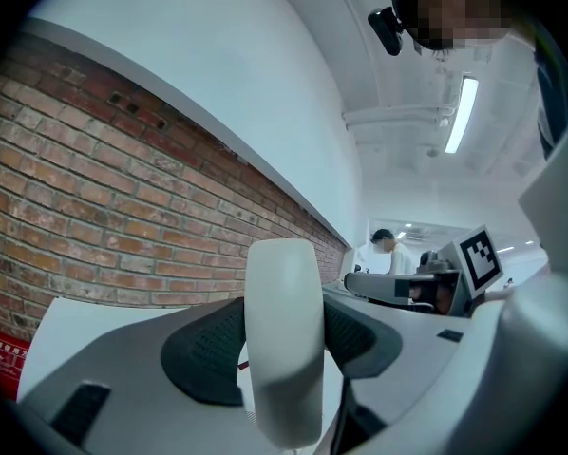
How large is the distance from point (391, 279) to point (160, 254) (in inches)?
23.54

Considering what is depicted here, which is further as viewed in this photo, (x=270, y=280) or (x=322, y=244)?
(x=322, y=244)

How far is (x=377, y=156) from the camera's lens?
7.324 feet

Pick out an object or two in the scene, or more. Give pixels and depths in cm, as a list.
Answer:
- handset (283, 337): 7.3 cm

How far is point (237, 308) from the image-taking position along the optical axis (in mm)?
78

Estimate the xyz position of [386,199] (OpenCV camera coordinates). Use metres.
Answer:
(2.073, -0.559, 2.546)

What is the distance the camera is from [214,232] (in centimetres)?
55.9

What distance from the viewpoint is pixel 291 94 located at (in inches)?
24.82

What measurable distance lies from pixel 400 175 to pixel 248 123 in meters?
3.37

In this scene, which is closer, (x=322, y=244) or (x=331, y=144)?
(x=331, y=144)

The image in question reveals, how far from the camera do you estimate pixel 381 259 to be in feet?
18.63

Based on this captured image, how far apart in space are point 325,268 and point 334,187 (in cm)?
104.1

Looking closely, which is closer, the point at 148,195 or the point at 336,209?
the point at 148,195

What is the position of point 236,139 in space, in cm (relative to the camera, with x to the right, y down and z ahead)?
(-16.8, -32.0, 45.4)

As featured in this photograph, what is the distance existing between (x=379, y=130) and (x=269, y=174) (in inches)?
86.19

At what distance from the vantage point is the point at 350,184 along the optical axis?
188.8cm

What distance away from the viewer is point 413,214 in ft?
7.21

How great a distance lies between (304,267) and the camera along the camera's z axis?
8.8 centimetres
